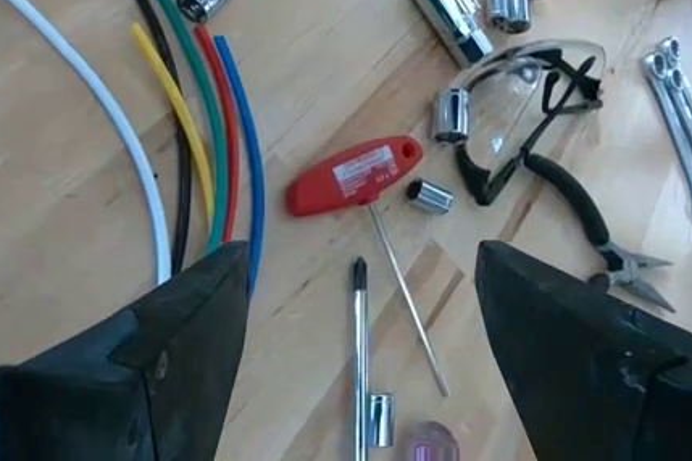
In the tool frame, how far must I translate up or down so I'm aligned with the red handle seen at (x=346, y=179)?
Down 26 millimetres
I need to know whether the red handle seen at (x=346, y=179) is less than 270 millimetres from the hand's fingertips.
Yes
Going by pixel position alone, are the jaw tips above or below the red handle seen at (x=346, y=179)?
Below
